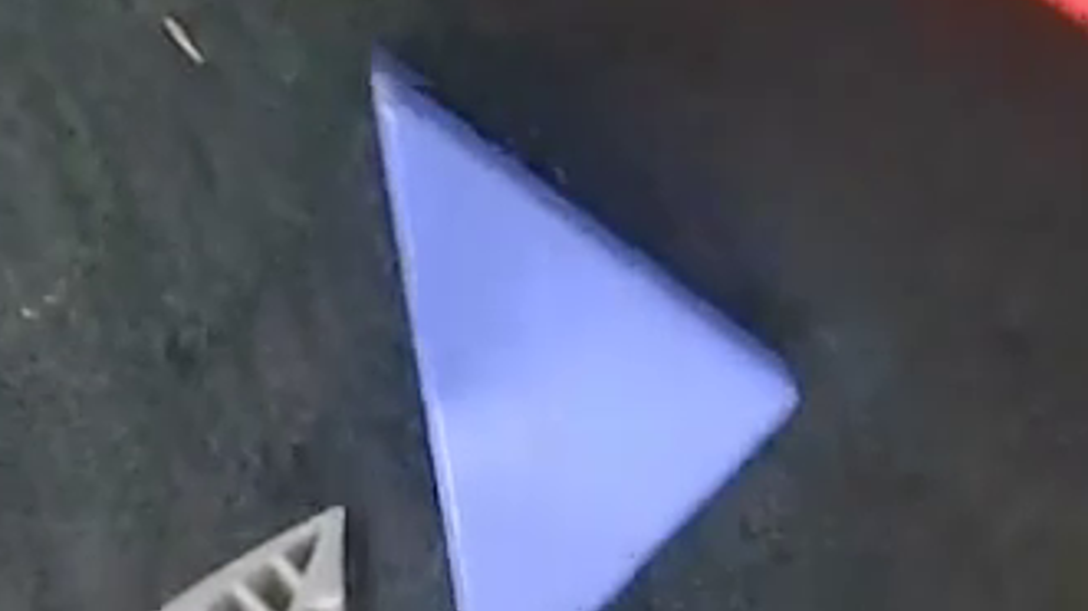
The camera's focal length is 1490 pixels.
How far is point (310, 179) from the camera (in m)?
0.14
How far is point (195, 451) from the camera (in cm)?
15.0
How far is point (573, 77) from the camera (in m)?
0.13
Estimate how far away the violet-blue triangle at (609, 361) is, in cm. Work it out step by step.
True size ≈ 3.0 cm
Edge pixels: (421, 392), (752, 338)
Size in pixels = √((752 − 421)² + (392 − 338)²) = 335 px
Distance = focal length × true size ÷ size in pixels = 1490 × 3.0 ÷ 335 = 13.3 cm
